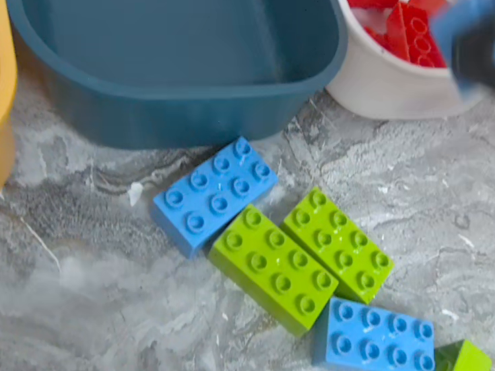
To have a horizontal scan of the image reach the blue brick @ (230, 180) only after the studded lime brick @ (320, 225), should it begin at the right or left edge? right
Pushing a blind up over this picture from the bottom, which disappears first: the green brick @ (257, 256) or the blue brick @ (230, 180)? the green brick
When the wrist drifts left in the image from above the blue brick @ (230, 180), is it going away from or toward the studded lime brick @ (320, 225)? away from
